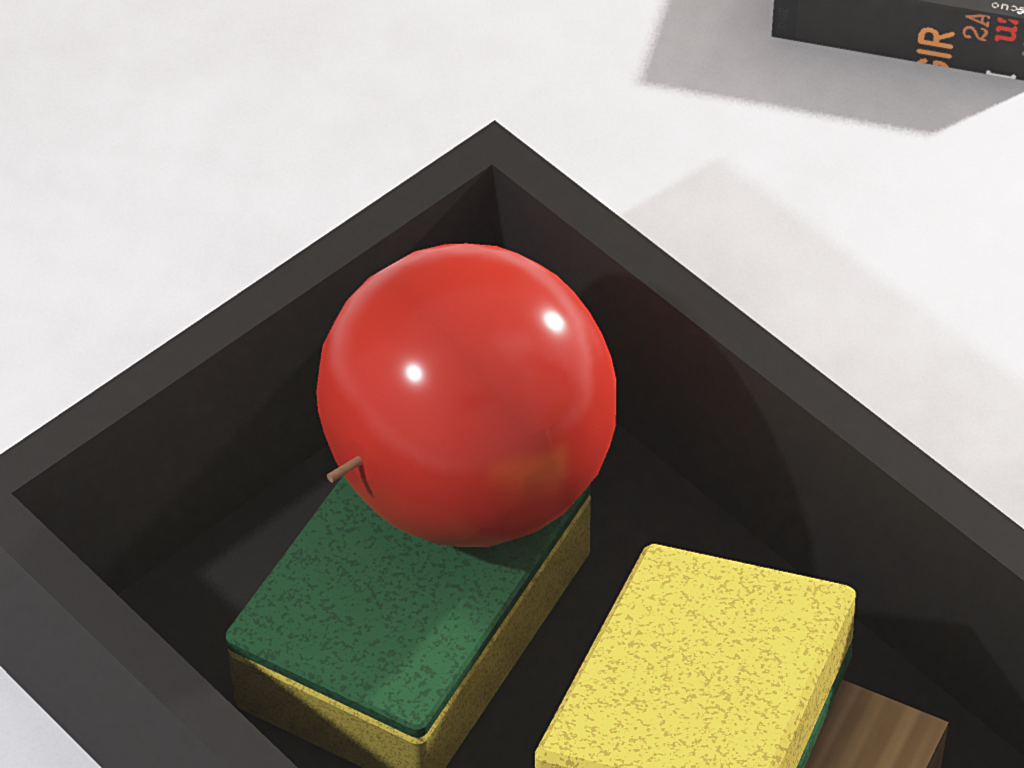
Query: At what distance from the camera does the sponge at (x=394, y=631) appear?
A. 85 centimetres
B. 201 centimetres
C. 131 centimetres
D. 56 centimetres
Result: A. 85 centimetres
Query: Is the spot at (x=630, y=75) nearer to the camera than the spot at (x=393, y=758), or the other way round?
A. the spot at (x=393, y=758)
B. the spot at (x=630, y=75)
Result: A. the spot at (x=393, y=758)
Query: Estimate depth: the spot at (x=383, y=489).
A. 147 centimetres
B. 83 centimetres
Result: B. 83 centimetres
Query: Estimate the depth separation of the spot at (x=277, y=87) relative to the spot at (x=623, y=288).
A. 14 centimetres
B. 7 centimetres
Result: A. 14 centimetres
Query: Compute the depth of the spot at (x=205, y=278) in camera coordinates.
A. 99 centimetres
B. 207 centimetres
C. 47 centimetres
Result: A. 99 centimetres
